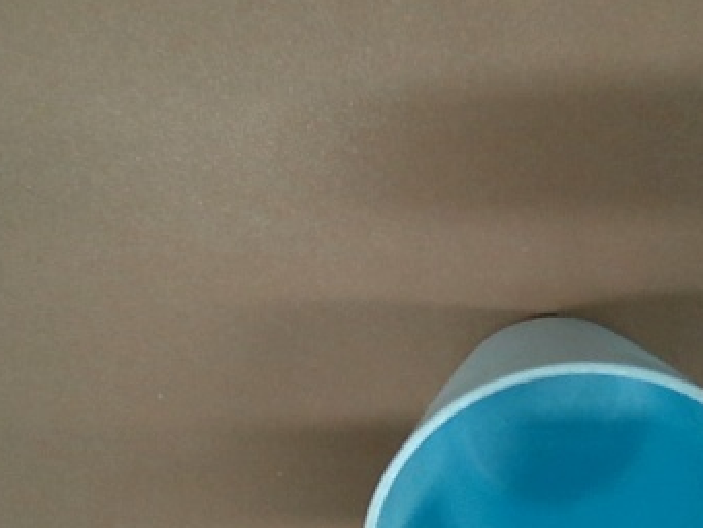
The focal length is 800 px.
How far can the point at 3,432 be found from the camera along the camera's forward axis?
0.779 feet

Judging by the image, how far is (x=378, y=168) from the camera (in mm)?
207

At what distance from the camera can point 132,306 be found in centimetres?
22.5

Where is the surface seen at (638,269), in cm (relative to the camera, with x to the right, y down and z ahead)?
(7.4, 0.1, 19.9)

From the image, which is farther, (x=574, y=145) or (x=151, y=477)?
(x=151, y=477)

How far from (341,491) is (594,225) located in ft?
0.331

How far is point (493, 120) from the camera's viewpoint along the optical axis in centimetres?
20.1

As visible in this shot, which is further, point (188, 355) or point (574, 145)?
point (188, 355)

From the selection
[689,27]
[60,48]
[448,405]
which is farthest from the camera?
[60,48]

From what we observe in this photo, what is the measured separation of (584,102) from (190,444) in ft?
0.462

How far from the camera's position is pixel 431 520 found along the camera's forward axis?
0.594 feet

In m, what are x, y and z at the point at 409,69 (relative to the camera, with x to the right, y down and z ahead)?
(0.015, -0.048, 0.203)

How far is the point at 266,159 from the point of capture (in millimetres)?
212

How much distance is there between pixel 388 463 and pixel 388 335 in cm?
3.7

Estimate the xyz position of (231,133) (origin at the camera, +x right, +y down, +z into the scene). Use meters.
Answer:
(-0.030, -0.033, 0.213)

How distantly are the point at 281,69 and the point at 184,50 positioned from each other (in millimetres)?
25

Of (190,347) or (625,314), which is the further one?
(190,347)

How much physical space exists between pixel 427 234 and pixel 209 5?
3.10 inches

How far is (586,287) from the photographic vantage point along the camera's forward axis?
20.2 centimetres

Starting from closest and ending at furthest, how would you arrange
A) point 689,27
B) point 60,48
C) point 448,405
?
point 448,405, point 689,27, point 60,48

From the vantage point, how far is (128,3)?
0.698 ft

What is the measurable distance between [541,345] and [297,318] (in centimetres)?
8.0

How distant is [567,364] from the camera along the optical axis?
0.126m
